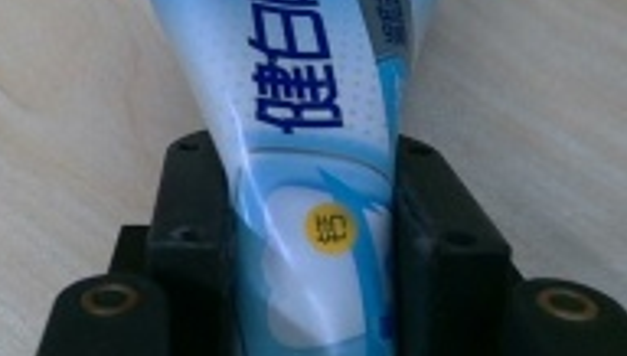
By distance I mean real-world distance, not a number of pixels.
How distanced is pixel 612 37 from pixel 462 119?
0.108 feet

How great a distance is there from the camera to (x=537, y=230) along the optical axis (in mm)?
130

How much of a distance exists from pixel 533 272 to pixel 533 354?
0.211ft

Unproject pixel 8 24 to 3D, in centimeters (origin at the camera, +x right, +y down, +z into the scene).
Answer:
(-6.3, -3.1, 13.8)

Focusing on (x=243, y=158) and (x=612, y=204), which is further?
(x=612, y=204)

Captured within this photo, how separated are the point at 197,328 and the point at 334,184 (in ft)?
0.075

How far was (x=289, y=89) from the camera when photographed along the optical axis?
8.7 cm

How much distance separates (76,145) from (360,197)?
0.229 feet

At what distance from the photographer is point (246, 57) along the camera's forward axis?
3.42 inches

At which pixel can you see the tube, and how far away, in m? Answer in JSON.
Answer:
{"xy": [305, 70], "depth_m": 0.088}

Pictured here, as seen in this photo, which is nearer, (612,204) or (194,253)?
(194,253)

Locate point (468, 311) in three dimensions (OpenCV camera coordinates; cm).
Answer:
(1.6, 1.4, 7.7)

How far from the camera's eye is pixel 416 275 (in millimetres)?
78

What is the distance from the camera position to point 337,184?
3.32 inches

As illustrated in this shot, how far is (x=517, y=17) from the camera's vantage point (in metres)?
0.140

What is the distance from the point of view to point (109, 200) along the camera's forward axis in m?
0.129

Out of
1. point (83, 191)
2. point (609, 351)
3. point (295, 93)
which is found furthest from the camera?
point (83, 191)

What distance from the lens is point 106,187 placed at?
0.130 m
